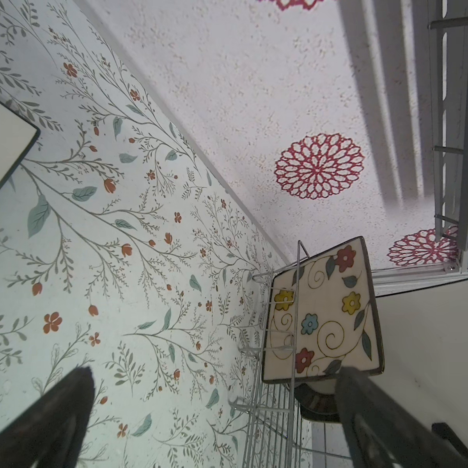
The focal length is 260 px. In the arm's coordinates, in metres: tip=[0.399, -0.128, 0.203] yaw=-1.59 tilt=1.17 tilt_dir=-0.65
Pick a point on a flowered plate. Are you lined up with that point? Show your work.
Flowered plate: pixel (339, 340)
Going straight down, the gripper lands at: (2, 363)
Gap right in the picture ≈ 0.351 m
Gap up in the picture ≈ 0.014 m
Picture right, in the arm's axes = (cos(yaw), sin(yaw)) = (cos(-1.59), sin(-1.59)) = (-0.019, -1.000)
Picture up, in the arm's axes = (-sin(yaw), cos(yaw)) = (1.000, -0.019)
Move = gap right × picture right + gap up × picture up = 0.351 × (-0.019, -1.000) + 0.014 × (1.000, -0.019) = (0.007, -0.351) m
New position = tip + move = (0.399, -0.128) + (0.007, -0.351) = (0.406, -0.479) m
Distance to move = √(0.007² + (-0.351)²) = 0.351 m
Lined up (within 0.02 m)? 0.351 ≥ 0.02, so no
